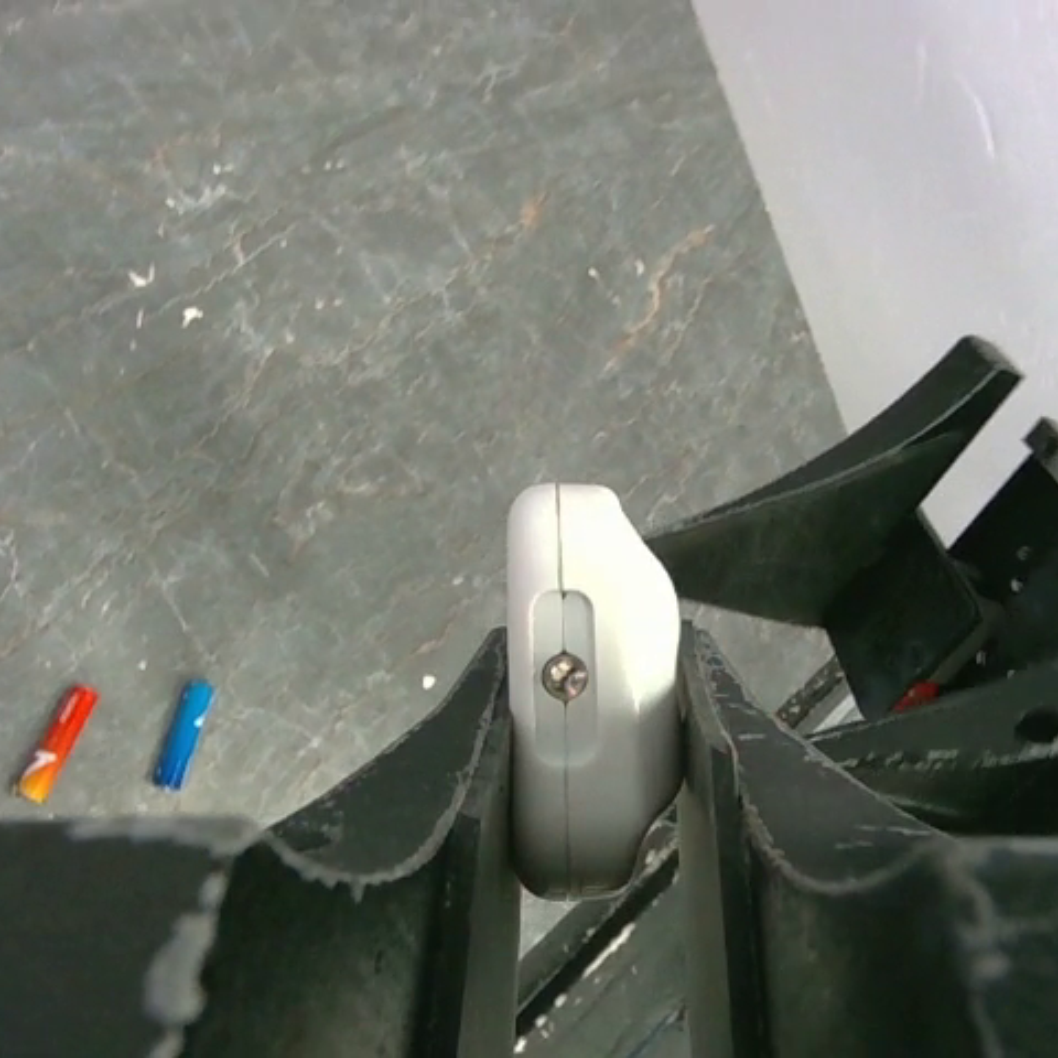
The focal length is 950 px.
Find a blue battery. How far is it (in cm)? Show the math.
Location: (197, 693)
Endpoints: (165, 788), (203, 680)
Span in pixels = √((203 − 165)² + (788 − 680)²) = 114 px
Actual span ≈ 4.4 cm
Depth = focal length × actual span / span in pixels = 950 × 4.4 / 114 = 36.7 cm
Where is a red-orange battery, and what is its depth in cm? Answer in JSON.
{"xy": [76, 706], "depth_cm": 35.5}
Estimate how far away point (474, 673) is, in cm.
12.3
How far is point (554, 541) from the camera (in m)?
0.11
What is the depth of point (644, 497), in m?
0.61
